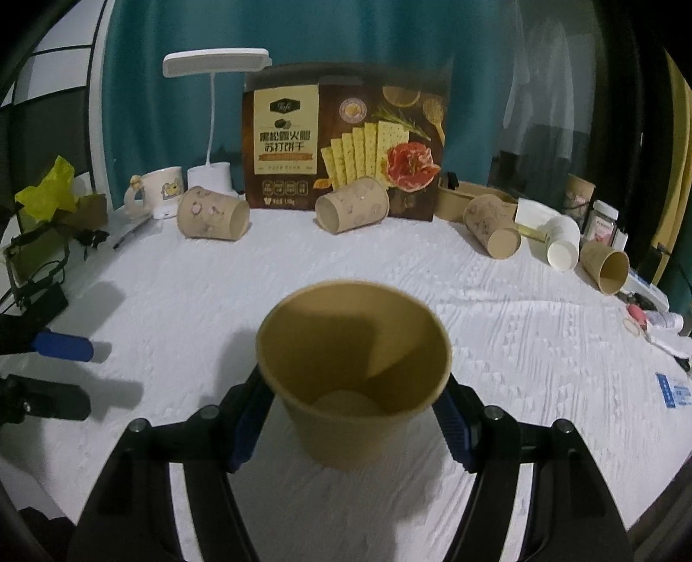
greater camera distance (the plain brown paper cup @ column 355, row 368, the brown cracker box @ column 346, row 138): The brown cracker box.
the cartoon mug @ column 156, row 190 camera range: 0.40 m.
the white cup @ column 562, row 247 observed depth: 0.30 m.
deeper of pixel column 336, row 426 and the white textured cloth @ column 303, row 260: The white textured cloth @ column 303, row 260.
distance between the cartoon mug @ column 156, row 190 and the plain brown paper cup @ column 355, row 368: 0.52 m.
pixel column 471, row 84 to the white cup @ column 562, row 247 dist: 0.33 m.
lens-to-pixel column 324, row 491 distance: 0.11 m.
